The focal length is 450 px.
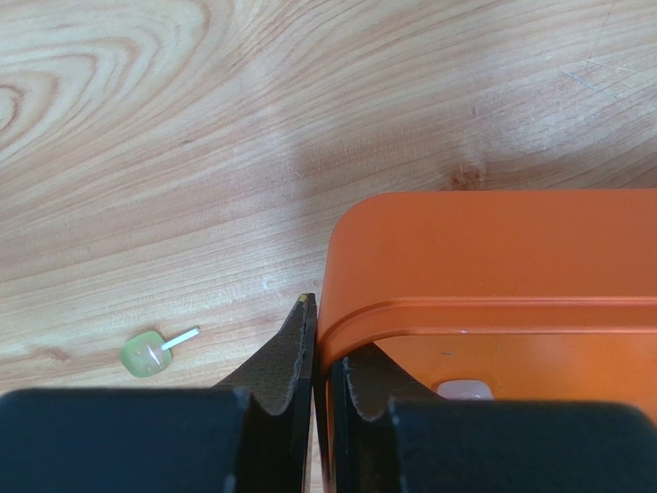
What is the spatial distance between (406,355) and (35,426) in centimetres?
14.9

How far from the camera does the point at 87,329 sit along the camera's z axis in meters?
0.213

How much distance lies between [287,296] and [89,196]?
9.6 cm

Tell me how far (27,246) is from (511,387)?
219 millimetres

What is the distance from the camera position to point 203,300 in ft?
0.664

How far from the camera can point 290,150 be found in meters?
0.177

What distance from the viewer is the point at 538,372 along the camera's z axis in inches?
6.62

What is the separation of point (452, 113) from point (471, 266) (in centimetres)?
8.9

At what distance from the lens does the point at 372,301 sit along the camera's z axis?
0.095 metres

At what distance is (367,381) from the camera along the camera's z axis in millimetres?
77

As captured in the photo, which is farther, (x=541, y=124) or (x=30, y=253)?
(x=30, y=253)

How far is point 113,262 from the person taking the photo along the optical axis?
0.657ft

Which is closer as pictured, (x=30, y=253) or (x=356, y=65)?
(x=356, y=65)

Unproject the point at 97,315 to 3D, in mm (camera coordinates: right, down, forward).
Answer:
(-110, 33, 210)

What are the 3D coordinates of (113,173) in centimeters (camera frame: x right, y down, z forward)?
(-9.0, -3.1, 18.6)

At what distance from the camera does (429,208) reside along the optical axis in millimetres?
118

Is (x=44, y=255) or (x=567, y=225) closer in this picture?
(x=567, y=225)

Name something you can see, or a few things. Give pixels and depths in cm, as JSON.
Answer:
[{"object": "orange tray", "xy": [540, 247], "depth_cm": 10.2}]
